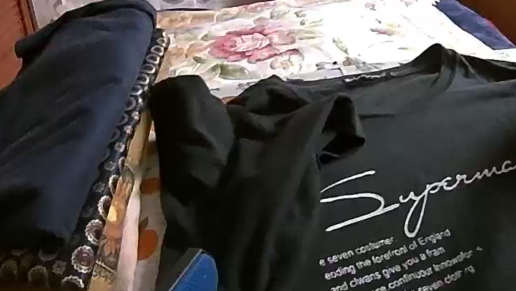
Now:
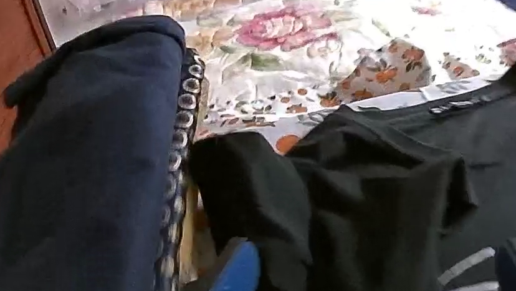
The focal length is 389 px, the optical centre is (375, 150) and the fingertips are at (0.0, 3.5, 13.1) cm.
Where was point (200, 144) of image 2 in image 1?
[158, 85]
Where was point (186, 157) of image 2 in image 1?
[146, 91]
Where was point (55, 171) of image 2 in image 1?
[42, 97]
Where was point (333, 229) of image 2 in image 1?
[245, 146]
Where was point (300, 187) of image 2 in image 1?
[227, 120]
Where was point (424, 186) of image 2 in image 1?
[313, 112]
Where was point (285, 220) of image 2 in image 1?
[210, 136]
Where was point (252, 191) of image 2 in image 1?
[188, 113]
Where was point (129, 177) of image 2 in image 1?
[101, 88]
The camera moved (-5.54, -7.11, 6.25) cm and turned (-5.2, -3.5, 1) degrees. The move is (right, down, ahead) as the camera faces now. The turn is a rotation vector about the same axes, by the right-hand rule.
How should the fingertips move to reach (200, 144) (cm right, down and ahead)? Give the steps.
In image 1: (158, 85)
Lens distortion: too large to triangulate
Estimated depth ≈ 21.4 cm
Right of the camera ≈ -10.4 cm
Down from the camera ≈ -0.3 cm
From the fingertips = (right, down, depth) - fingertips = (-10.4, -0.3, 21.4) - (0.0, 3.5, 13.1) = (-10.4, -3.8, 8.3) cm
Is that point where the fingertips would close? no
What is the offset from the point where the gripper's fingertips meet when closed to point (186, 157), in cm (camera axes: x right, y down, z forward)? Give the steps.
In image 1: (146, 91)
Lens distortion: too large to triangulate
Estimated depth ≈ 20.6 cm
Right of the camera ≈ -11.0 cm
Down from the camera ≈ 0.4 cm
From the fingertips = (right, down, depth) - fingertips = (-11.0, 0.4, 20.6) - (0.0, 3.5, 13.1) = (-11.0, -3.1, 7.5) cm
Is that point where the fingertips would close? no
